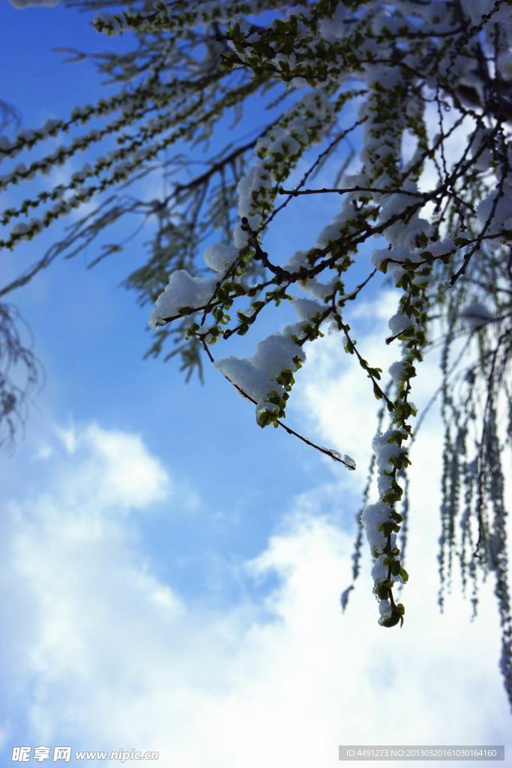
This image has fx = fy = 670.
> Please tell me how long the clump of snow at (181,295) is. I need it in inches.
2.8 inches.
